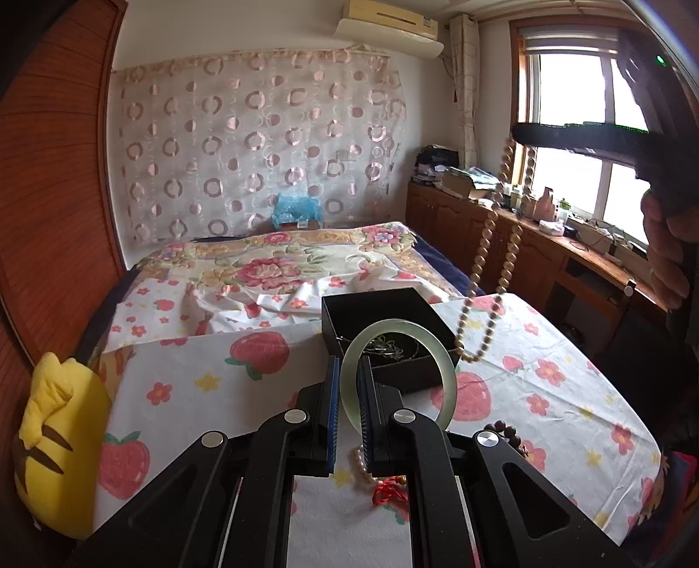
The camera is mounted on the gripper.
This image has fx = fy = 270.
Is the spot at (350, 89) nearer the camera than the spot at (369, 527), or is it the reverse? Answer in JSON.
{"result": "spot at (369, 527)"}

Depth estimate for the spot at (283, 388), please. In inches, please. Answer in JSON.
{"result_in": 10.8}

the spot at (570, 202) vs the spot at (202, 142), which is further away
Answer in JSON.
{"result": "spot at (202, 142)"}

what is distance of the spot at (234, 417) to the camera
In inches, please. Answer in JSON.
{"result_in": 9.2}

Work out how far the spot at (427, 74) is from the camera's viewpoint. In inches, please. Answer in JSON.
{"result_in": 65.3}

